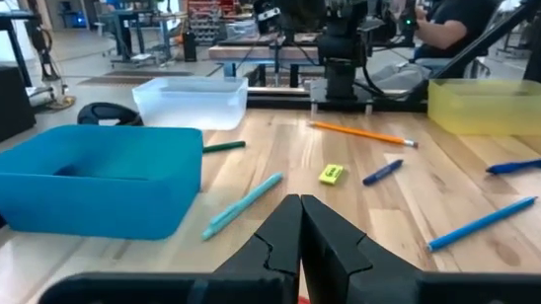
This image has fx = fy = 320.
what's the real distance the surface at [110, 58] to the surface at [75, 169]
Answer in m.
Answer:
5.209 m.
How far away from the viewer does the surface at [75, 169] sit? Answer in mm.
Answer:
408 mm.
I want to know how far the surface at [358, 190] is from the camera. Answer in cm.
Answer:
37.2 cm.
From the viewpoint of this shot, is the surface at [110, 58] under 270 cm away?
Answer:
No.
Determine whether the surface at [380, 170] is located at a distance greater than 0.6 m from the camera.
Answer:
No.
